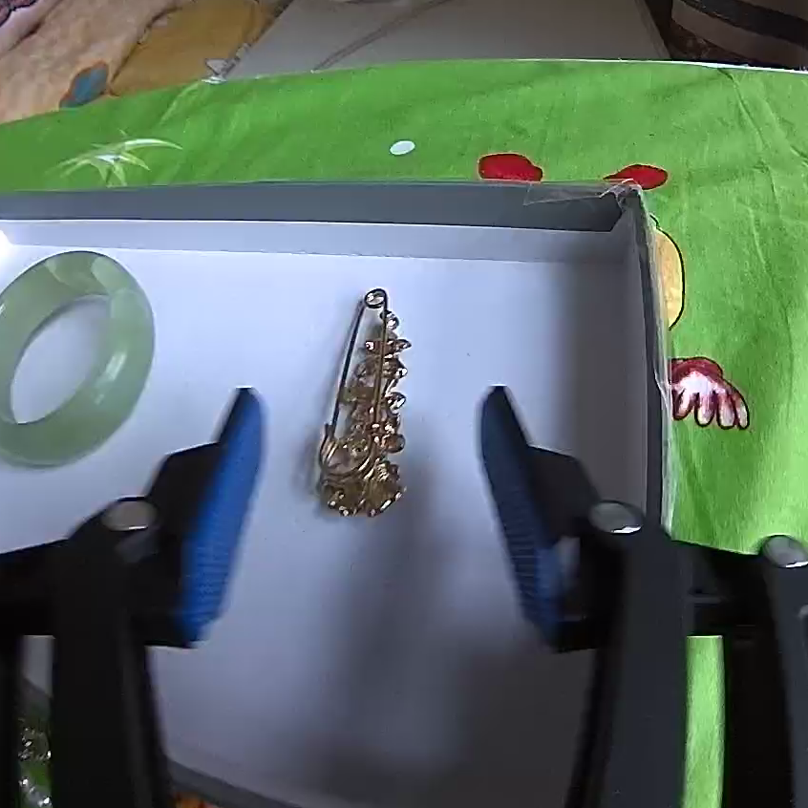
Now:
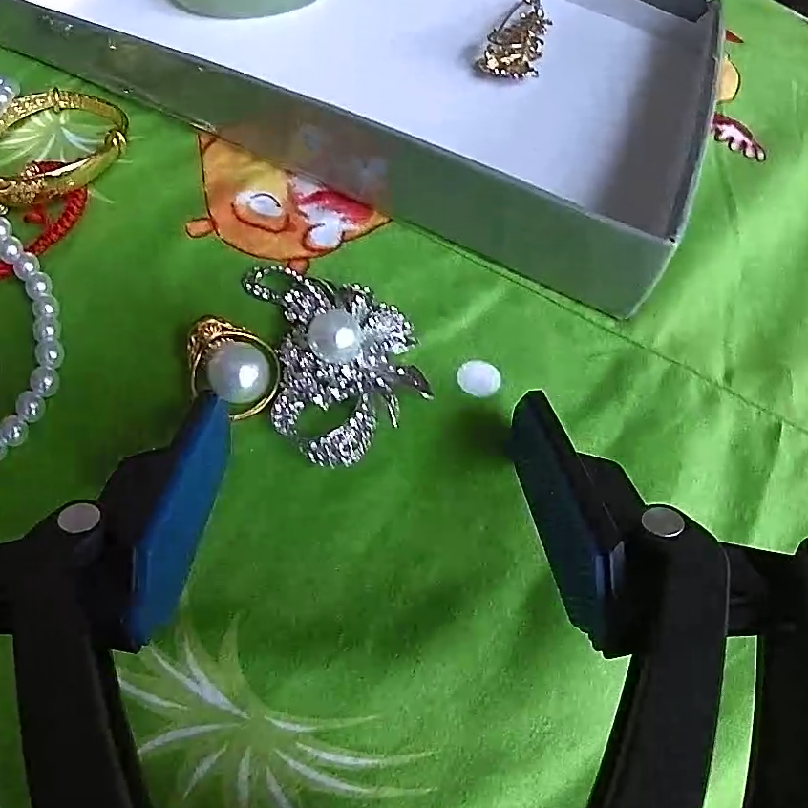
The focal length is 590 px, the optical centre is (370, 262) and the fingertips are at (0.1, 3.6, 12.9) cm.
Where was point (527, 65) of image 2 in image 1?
[383, 476]
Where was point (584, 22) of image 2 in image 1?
[465, 284]
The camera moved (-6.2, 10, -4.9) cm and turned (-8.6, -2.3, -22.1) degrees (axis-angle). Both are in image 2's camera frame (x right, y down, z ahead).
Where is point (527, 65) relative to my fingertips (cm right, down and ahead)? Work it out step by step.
In image 1: (383, 476)
Lens distortion: significant, but it mostly cancels in the depth
With the camera's turn undone = (383, 476) rotated by (8.6, 2.3, 22.1) degrees = (343, 376)
Disparity in y = 376 − 65 = 311 px
Pixels from centre = 376 − 262 = 114 px
Depth = (focal length × move down − pixels from centre × move ahead) / disparity = (590 × 10 − 114 × (-4.9)) / 311 = (5900 − (-558.6)) / 311 = 6458.6 / 311 = 20.8 cm
Right of the camera ≈ 5.9 cm
Down from the camera ≈ -7.4 cm
Offset = (right, down, depth) − fingertips = (5.9, -7.4, 20.8) − (0.1, 3.6, 12.9) = (5.8, -11.0, 7.9) cm
Would the fingertips close on that exact spot? no
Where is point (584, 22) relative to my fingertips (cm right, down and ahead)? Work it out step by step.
In image 1: (465, 284)
Lens distortion: too large to triangulate
Estimated depth ≈ 23.3 cm
Right of the camera ≈ 9.5 cm
Down from the camera ≈ -10.6 cm
Offset = (right, down, depth) − fingertips = (9.5, -10.6, 23.3) − (0.1, 3.6, 12.9) = (9.4, -14.2, 10.4) cm
Would the fingertips close on that exact spot? no
